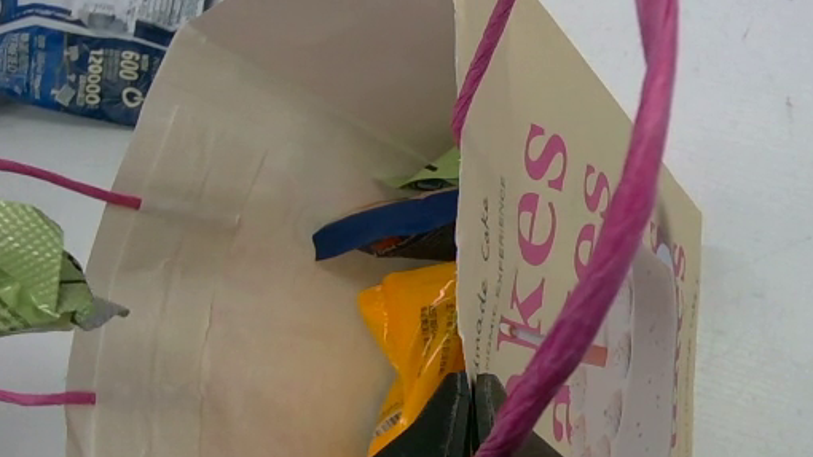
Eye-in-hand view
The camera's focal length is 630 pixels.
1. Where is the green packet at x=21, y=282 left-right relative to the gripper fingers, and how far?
3 inches to the left to line up with the green packet at x=21, y=282.
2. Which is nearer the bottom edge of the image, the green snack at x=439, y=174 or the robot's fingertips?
The robot's fingertips are closer to the bottom edge than the green snack at x=439, y=174.
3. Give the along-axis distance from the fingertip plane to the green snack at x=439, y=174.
About 6 inches.
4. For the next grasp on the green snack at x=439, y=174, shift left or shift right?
My answer: left.
